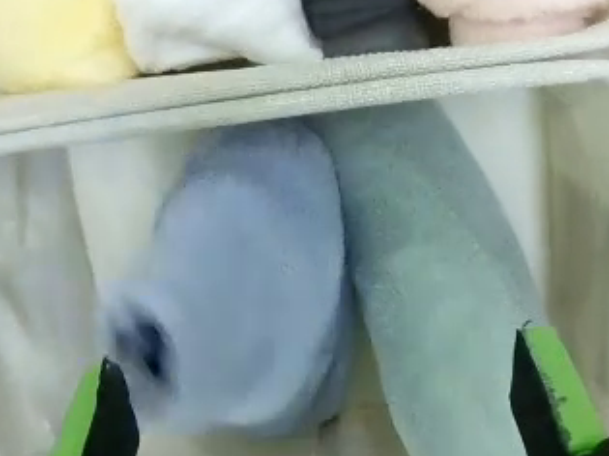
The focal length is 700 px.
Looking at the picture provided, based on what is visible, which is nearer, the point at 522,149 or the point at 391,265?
the point at 391,265

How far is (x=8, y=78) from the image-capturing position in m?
0.28

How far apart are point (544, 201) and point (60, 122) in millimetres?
242

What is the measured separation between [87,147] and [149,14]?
0.13 m

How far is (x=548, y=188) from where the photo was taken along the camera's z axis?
0.34 m

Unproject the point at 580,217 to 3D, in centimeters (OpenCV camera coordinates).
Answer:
(13.0, -0.3, 31.2)

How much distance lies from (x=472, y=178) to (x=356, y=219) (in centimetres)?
5.6

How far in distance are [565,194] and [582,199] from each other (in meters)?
0.03

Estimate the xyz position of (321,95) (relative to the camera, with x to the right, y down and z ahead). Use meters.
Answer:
(0.006, -0.041, 0.215)

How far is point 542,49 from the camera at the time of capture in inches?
8.25

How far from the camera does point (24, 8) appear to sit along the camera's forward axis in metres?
0.26

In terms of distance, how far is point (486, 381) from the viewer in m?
0.25

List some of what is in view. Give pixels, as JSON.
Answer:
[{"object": "blue cone", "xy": [242, 279]}]

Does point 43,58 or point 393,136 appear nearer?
point 43,58

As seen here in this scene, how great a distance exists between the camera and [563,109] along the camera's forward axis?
0.31 metres

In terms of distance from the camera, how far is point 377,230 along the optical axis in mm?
292

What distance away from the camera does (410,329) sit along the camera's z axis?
0.27m

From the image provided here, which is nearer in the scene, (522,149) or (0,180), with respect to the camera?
(0,180)
